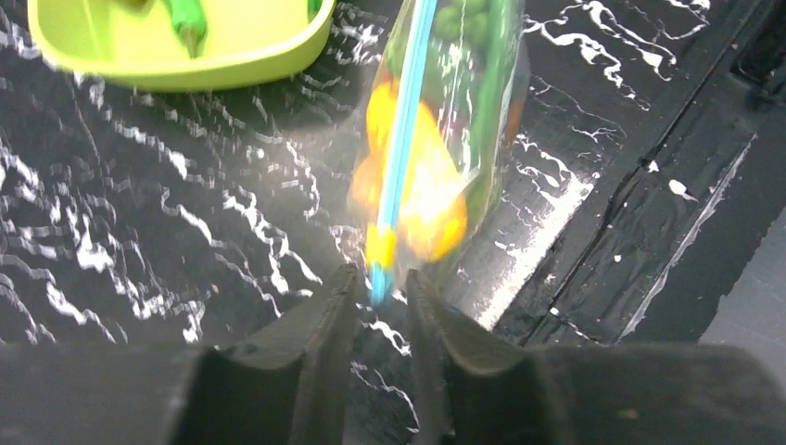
Compared with the fingertips, the lime-green tray at pixel (107, 39) sits off to the side by 0.290 meters left.
The lime-green tray at pixel (107, 39) lies ahead of the gripper tips, along the gripper axis, by 0.335 meters.
